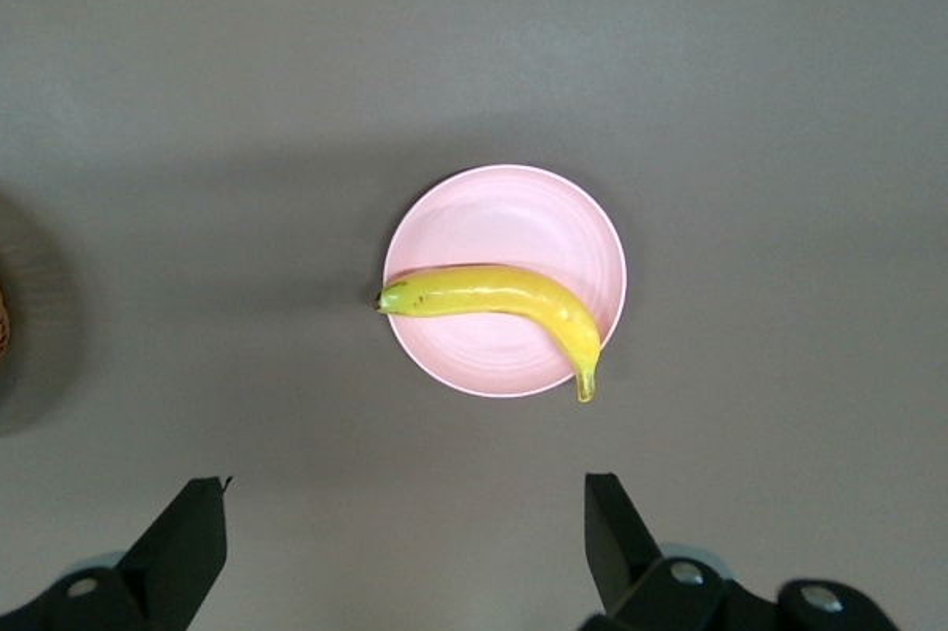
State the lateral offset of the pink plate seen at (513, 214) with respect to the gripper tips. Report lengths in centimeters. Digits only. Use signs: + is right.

7.0

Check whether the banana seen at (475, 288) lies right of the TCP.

Yes.

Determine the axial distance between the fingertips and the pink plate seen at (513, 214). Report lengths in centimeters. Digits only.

35.0

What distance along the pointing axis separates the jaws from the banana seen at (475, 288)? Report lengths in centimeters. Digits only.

32.0

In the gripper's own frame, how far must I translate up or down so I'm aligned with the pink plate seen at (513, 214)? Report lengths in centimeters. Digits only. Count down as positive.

-6.0

